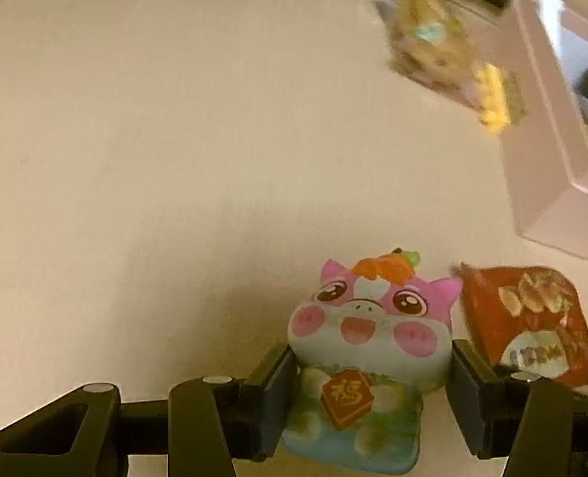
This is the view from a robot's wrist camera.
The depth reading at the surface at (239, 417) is 10.1 cm.
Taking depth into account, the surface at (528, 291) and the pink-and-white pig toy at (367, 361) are 14.0 cm apart.
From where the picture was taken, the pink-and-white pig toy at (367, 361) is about 12.8 cm away.
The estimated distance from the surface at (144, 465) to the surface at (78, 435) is 9.5 cm.
